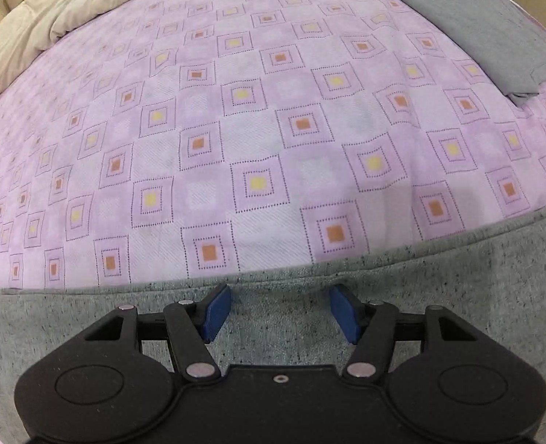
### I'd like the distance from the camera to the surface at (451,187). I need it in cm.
14.5

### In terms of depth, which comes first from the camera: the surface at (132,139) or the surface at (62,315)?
surface at (62,315)

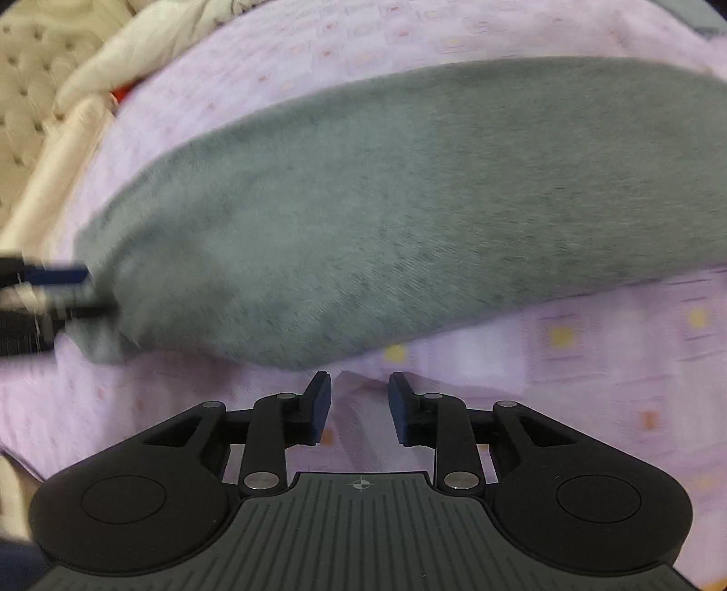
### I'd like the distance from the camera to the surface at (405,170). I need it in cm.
15.9

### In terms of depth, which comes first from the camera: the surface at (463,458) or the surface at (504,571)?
surface at (504,571)

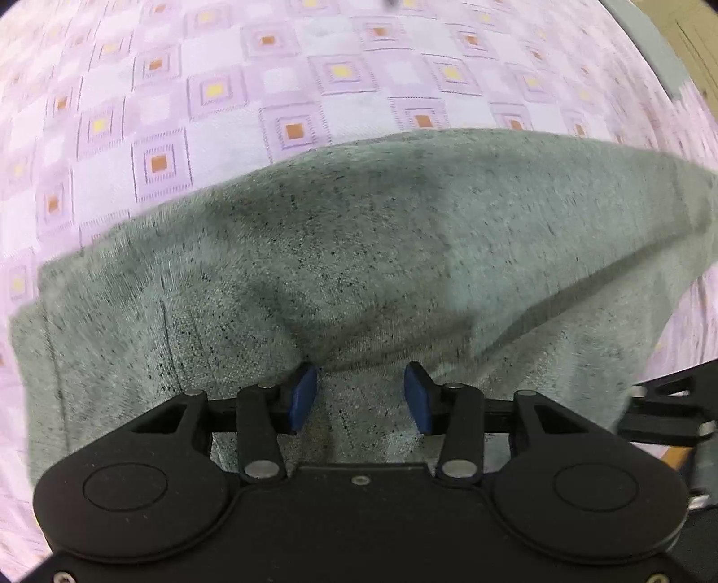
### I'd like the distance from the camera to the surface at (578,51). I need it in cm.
23.1

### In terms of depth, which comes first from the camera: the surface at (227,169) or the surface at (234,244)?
surface at (234,244)

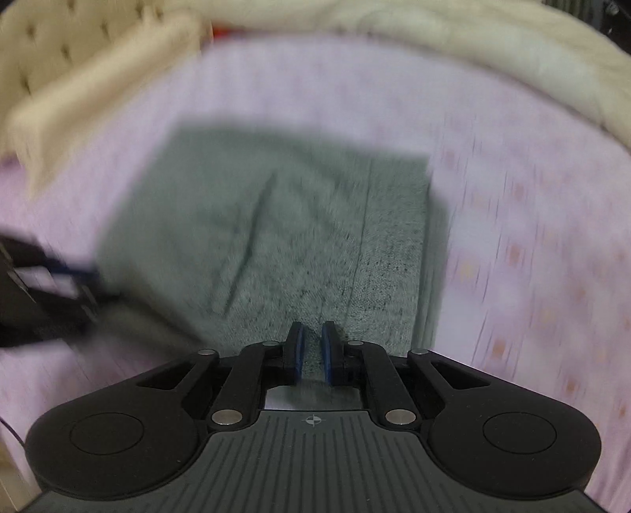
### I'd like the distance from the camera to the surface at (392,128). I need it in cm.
25.4

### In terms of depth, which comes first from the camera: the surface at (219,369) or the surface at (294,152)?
surface at (219,369)

